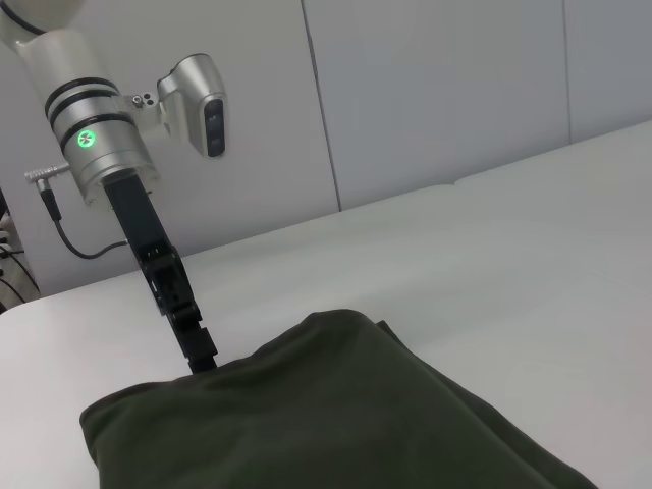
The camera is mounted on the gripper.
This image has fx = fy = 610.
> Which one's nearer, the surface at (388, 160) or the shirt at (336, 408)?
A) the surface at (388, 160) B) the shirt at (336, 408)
B
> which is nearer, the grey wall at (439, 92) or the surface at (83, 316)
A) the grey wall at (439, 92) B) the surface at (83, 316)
B
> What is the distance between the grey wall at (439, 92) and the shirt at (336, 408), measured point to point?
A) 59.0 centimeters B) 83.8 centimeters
A
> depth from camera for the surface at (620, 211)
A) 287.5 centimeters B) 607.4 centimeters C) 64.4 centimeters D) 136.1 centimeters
C
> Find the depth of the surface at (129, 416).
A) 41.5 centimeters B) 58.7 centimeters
A
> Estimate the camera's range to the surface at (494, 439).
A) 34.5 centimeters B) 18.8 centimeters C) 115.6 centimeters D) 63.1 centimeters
A
